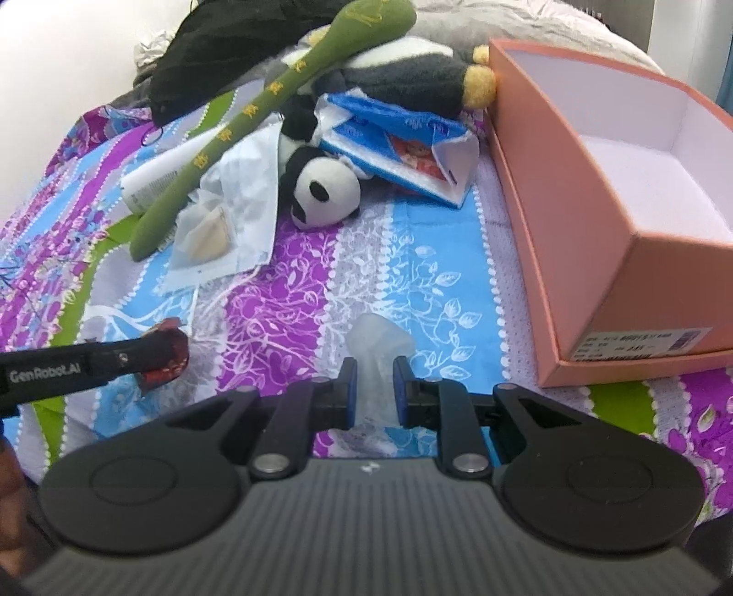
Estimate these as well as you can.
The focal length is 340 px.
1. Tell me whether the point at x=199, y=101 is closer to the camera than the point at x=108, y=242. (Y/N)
N.
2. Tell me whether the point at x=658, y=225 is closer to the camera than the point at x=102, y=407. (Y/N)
N.
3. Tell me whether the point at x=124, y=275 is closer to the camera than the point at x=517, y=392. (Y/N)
N.
